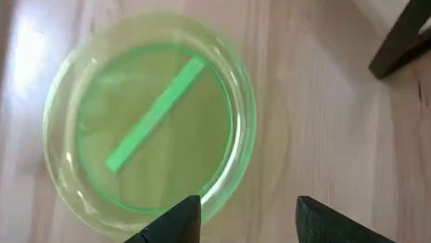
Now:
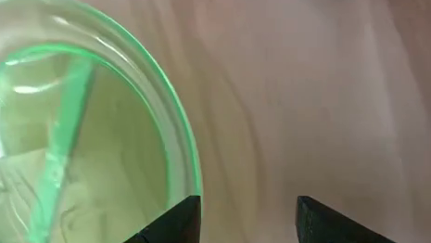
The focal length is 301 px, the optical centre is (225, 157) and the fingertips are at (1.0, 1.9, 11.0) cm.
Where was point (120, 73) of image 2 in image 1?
[219, 78]
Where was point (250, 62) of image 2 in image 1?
[303, 102]
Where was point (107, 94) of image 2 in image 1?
[205, 88]
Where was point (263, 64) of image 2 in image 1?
[310, 106]
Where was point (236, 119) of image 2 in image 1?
[282, 137]
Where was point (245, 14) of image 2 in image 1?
[309, 73]
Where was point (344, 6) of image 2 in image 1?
[365, 87]
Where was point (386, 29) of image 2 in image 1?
[385, 108]
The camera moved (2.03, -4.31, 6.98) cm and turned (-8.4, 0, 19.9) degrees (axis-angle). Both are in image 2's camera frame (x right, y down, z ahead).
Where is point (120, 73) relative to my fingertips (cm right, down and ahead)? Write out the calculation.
Same point in image 1: (219, 78)
Lens distortion: small
Corrected for the turn = (219, 78) rotated by (8.4, 0, -19.9) degrees = (183, 37)
Shift in x = 183 − 120 = 63 px
Pixels from centre = 183 − 225 = -42 px
Depth = (focal length × move right − pixels from centre × move ahead) ÷ shift = (301 × 2.03 − (-42) × 6.98) ÷ 63 = (611.03 − (-293.16)) ÷ 63 = 904.19 ÷ 63 = 14.4 cm
Right of the camera = (x − centre x) × depth ÷ focal length = (120 − 225) × 14.4 ÷ 301 = -5.0 cm
Down from the camera = (y − centre y) × depth ÷ focal length = (73 − 157) × 14.4 ÷ 301 = -4.0 cm
Offset = (right, down, depth) − fingertips = (-5.0, -4.0, 14.4) − (1.0, 1.9, 11.0) = (-6.0, -5.9, 3.4) cm
Between the fingers? no
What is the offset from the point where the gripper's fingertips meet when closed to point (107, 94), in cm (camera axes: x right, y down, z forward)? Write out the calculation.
Same point in image 1: (205, 88)
Lens distortion: small
Corrected for the turn = (205, 88) rotated by (8.4, 0, -19.9) degrees = (173, 52)
Shift in x = 173 − 107 = 66 px
Pixels from centre = 173 − 225 = -52 px
Depth = (focal length × move right − pixels from centre × move ahead) ÷ shift = (301 × 2.03 − (-52) × 6.98) ÷ 66 = (611.03 − (-362.96)) ÷ 66 = 973.99 ÷ 66 = 14.8 cm
Right of the camera = (x − centre x) × depth ÷ focal length = (107 − 225) × 14.8 ÷ 301 = -5.8 cm
Down from the camera = (y − centre y) × depth ÷ focal length = (94 − 157) × 14.8 ÷ 301 = -3.1 cm
Offset = (right, down, depth) − fingertips = (-5.8, -3.1, 14.8) − (1.0, 1.9, 11.0) = (-6.8, -5.0, 3.8) cm
Between the fingers? no
